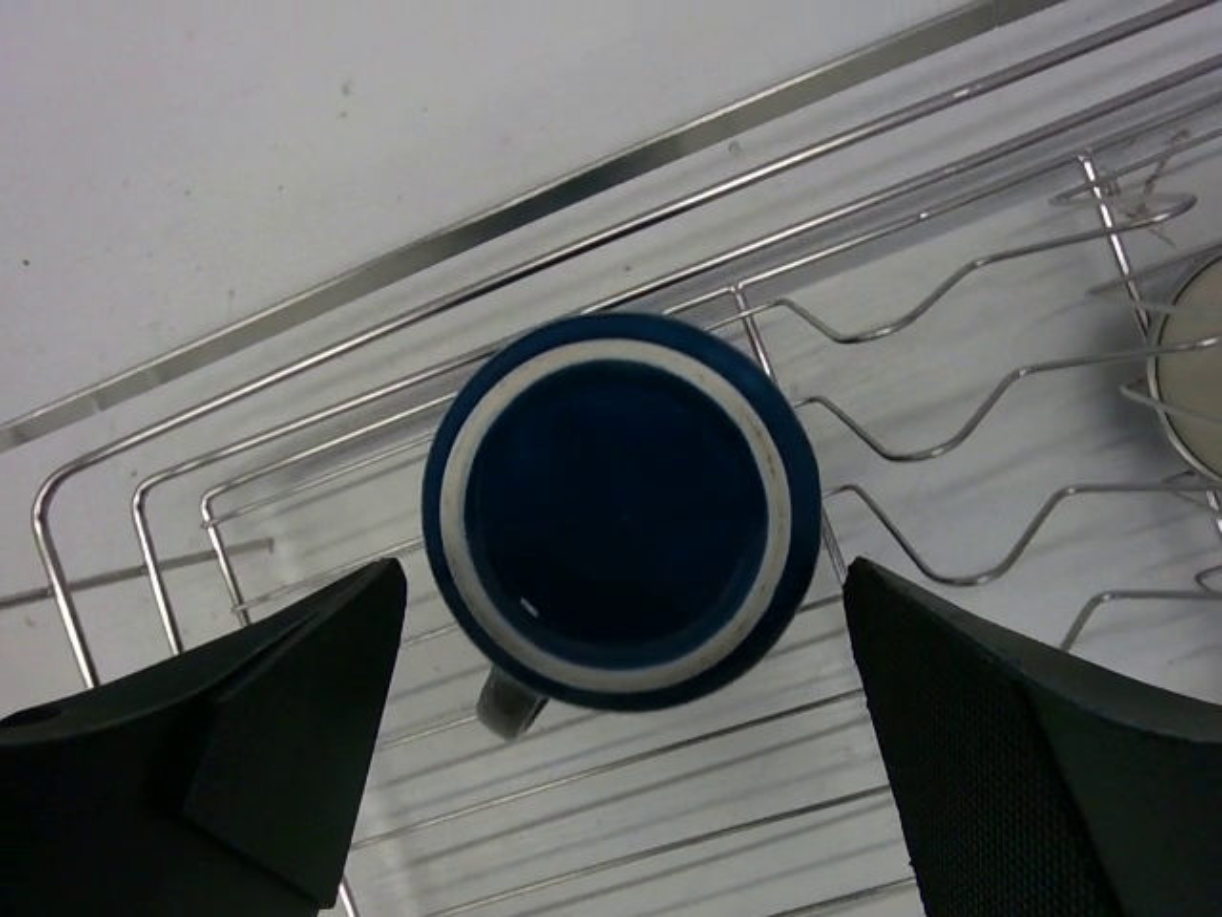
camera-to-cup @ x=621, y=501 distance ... 15.0 cm.
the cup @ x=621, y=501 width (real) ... 8.0 cm.
